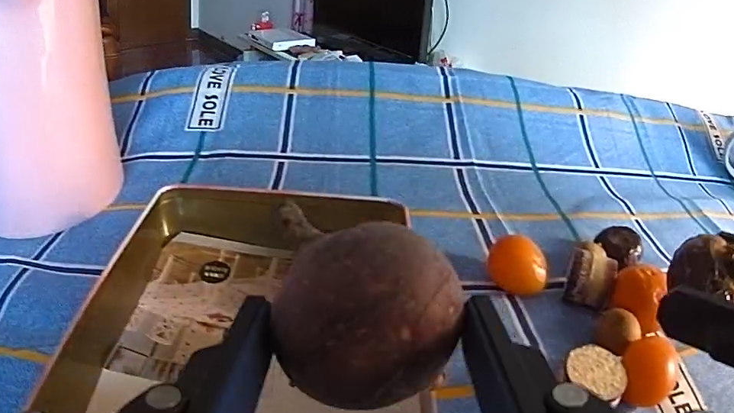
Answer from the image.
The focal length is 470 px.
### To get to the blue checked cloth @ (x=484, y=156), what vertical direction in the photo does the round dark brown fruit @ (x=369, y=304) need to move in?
Up.

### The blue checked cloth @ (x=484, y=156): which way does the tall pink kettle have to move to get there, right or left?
Right.

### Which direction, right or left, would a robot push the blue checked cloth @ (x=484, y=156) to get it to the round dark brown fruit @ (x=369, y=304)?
Left.

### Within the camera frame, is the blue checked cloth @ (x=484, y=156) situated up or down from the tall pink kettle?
Down.

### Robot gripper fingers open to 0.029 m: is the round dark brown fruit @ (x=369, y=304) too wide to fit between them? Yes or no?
Yes.

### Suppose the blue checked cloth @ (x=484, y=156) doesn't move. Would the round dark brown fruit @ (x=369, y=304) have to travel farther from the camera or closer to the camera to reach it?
Farther.

